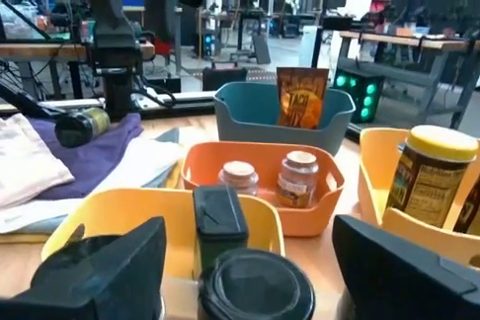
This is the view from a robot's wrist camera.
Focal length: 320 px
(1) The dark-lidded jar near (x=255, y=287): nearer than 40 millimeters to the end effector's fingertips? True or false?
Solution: true
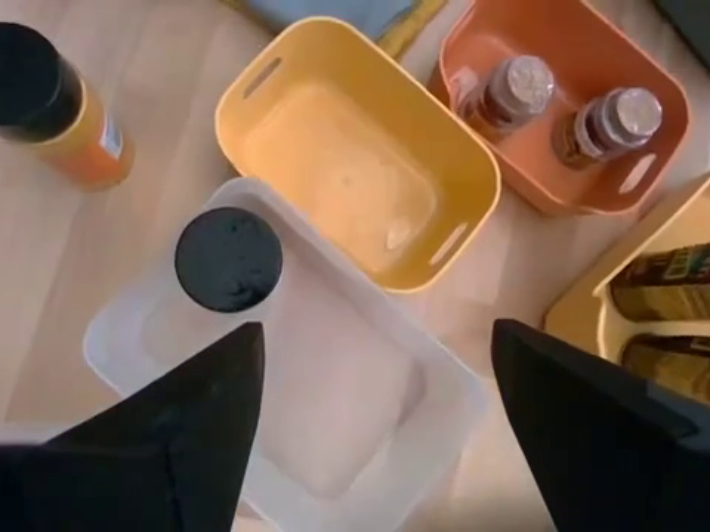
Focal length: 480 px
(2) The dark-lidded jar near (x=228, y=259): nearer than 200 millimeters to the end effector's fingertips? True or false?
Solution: true
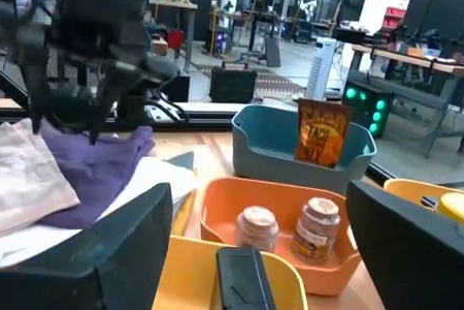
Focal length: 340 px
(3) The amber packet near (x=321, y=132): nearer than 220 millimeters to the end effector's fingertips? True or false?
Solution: false
